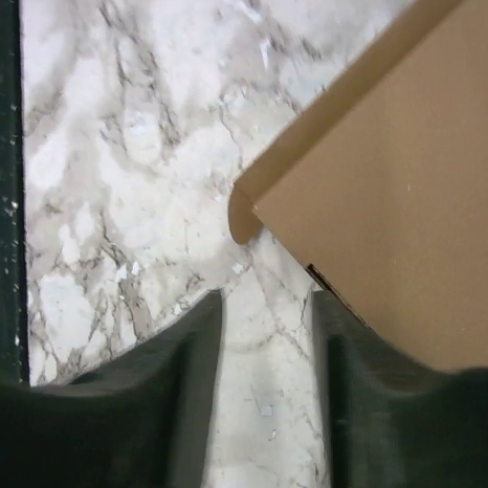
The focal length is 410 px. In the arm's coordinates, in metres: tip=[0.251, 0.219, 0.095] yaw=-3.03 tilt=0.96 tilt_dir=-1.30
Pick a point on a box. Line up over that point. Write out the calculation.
Box: pixel (443, 190)
Going straight down, the gripper lands at: (305, 288)
Error right in the picture ≈ 0.070 m
Error up in the picture ≈ 0.046 m
Picture right, in the arm's axes = (cos(yaw), sin(yaw)) = (cos(-3.03), sin(-3.03)) = (-0.994, -0.111)
Picture up, in the arm's axes = (-sin(yaw), cos(yaw)) = (0.111, -0.994)
Move = error right × picture right + error up × picture up = 0.070 × (-0.994, -0.111) + 0.046 × (0.111, -0.994) = (-0.064, -0.053) m
Goal = tip + move = (0.251, 0.219) + (-0.064, -0.053) = (0.187, 0.166) m
Distance to move = √((-0.064)² + (-0.053)²) = 0.083 m
Already lined up (within 0.02 m)? 0.083 ≥ 0.02, so no
